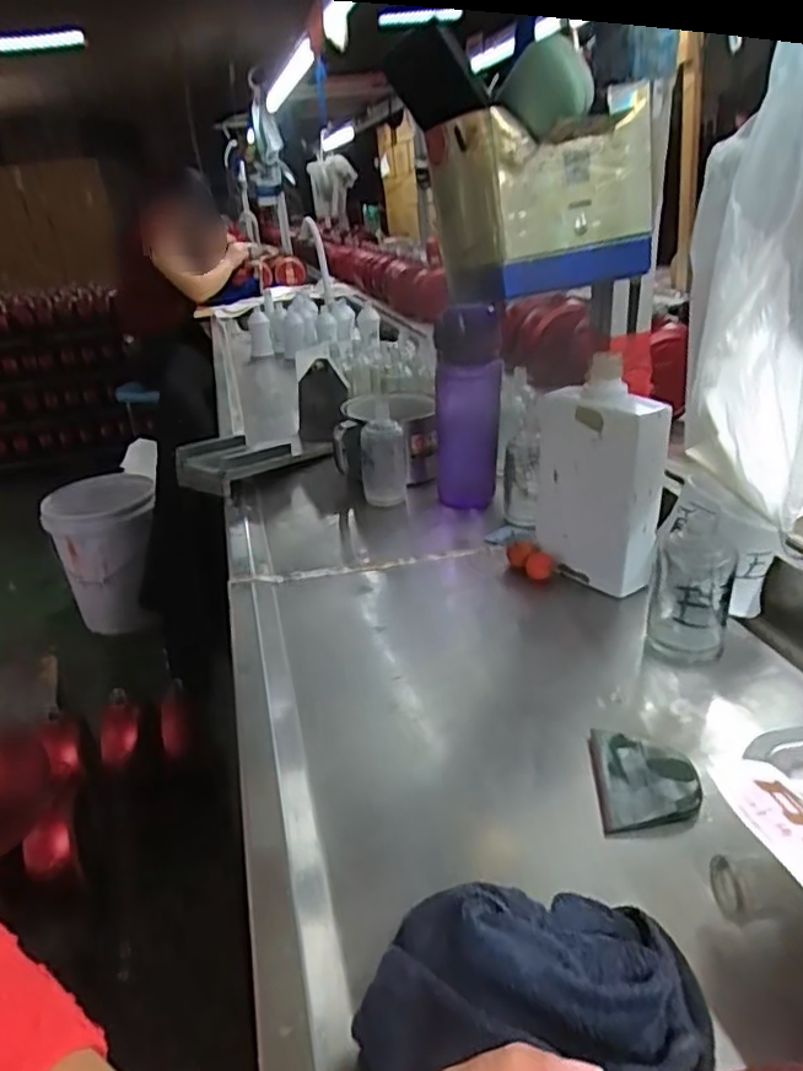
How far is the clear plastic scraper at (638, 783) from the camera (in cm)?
43.7
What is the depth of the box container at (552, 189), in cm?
60.0
